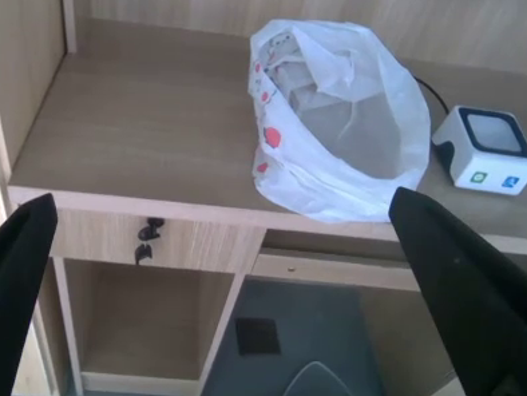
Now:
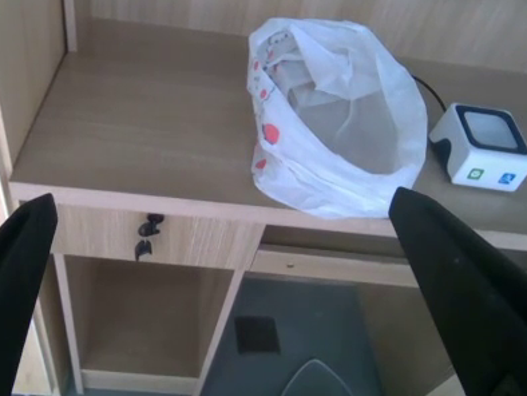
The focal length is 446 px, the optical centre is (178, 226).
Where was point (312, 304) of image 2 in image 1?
[313, 306]
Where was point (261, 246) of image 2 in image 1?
[262, 250]
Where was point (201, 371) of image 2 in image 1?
[201, 373]
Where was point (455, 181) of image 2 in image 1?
[458, 184]
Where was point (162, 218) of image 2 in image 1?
[162, 222]
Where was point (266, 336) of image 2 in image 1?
[267, 338]
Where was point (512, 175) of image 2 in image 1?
[516, 179]
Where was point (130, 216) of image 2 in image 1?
[130, 220]
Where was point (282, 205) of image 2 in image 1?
[284, 209]
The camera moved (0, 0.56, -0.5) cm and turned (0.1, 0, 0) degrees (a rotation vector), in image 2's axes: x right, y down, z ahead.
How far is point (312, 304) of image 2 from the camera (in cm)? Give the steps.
Same point in image 1: (313, 306)
Lens distortion: small
With the camera's turn undone = (313, 306) rotated by (-0.1, 0, 0) degrees = (313, 307)
Parallax in y = 307 − 304 = 3 px, too small to triangulate
Estimated depth ≈ 117.0 cm
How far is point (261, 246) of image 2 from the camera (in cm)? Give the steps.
Same point in image 1: (262, 250)
Lens distortion: small
With the camera's turn undone = (262, 250) rotated by (-0.1, 0, 0) degrees = (262, 251)
Parallax in y = 251 − 246 = 5 px, too small to triangulate
Estimated depth ≈ 58.6 cm
